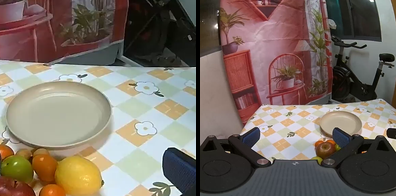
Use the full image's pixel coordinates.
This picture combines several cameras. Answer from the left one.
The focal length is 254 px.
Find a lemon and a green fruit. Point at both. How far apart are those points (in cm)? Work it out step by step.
Lemon: pixel (79, 176), depth ≈ 31.4 cm
Green fruit: pixel (17, 167), depth ≈ 32.8 cm
Offset in the image plane ≈ 8.5 cm
Depth offset = 32.8 − 31.4 = 1.4 cm
Distance = √(offset in the image plane² + depth offset²) = √(8.5² + 1.4²) = 8.6 cm
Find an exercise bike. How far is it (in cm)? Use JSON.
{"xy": [189, 36], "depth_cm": 108.3}
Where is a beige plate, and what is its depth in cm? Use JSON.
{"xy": [58, 115], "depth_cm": 48.3}
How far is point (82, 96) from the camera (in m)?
0.524
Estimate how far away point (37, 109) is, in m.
0.492
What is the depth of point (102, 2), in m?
1.312
